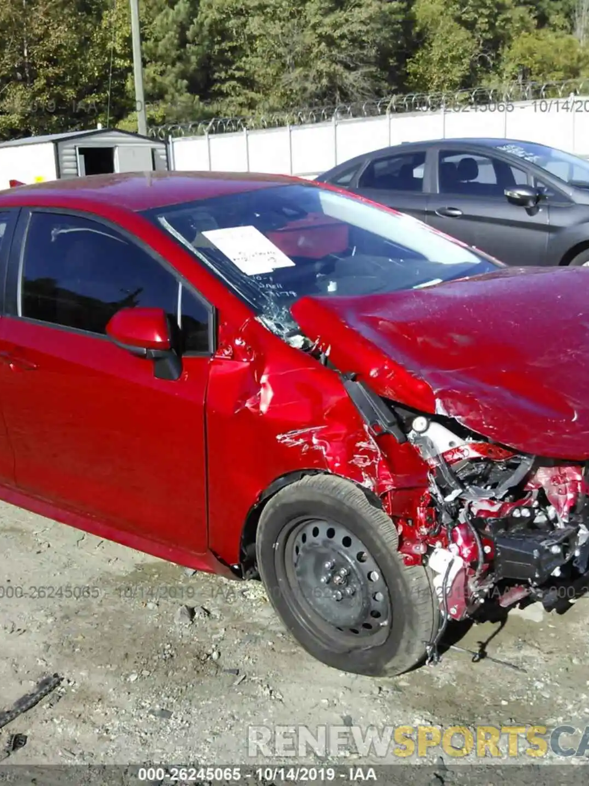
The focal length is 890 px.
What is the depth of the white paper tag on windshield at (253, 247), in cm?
361.9
